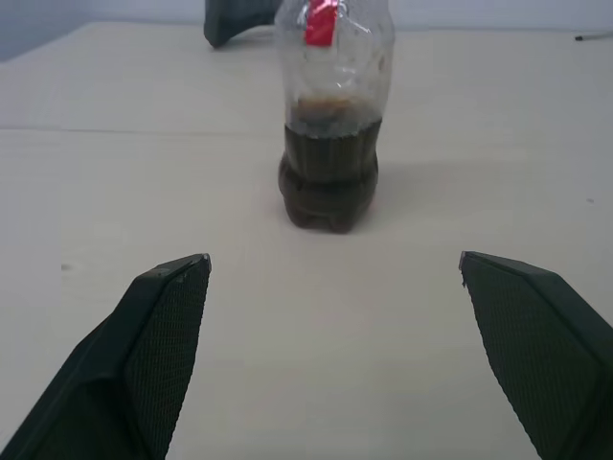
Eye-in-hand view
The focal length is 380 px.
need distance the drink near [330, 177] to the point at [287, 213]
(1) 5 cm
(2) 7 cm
(1) 5 cm
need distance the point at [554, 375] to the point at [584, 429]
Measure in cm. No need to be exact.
1 cm
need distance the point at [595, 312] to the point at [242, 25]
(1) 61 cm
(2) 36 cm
(1) 61 cm
